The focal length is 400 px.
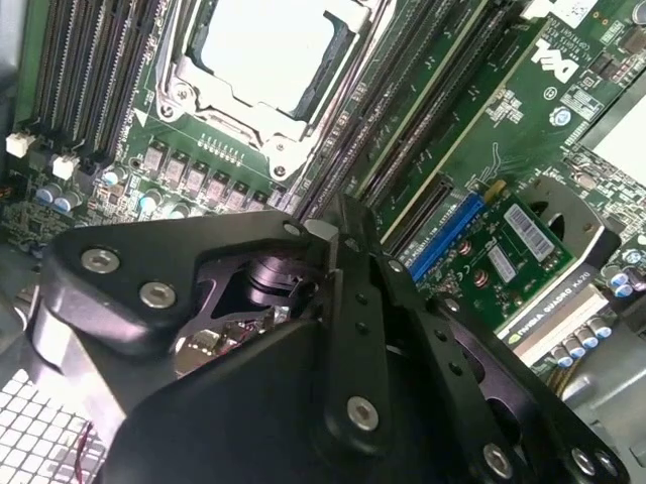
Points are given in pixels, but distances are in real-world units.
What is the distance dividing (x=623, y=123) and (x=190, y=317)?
180mm

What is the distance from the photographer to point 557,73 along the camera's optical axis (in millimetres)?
160

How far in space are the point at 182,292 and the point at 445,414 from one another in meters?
0.055

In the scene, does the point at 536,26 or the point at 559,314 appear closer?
the point at 536,26

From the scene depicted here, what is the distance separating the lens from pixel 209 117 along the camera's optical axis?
0.173 metres

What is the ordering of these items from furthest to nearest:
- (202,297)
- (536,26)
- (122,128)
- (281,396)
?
(122,128)
(536,26)
(202,297)
(281,396)

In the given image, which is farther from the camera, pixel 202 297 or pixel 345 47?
pixel 345 47

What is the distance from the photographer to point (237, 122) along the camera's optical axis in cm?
17.3

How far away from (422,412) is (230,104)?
14.0 centimetres

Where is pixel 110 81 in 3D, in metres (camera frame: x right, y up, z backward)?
(-0.090, 0.068, -0.170)

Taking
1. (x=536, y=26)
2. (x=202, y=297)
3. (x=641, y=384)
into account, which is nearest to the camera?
(x=202, y=297)

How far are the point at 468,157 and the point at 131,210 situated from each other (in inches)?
6.58

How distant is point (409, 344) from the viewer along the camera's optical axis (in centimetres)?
9.9

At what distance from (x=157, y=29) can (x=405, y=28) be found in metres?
0.099

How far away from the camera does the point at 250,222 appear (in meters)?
0.111

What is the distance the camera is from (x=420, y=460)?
0.222ft

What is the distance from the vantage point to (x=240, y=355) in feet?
0.243

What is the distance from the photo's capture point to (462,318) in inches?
4.68

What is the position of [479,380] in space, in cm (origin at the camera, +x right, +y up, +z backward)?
(4.3, -3.9, -10.9)

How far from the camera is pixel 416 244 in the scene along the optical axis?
0.672 ft

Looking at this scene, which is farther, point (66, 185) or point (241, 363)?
point (66, 185)

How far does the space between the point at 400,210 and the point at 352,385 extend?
12.3cm

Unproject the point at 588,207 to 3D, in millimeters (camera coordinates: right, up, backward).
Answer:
(88, 10, -131)
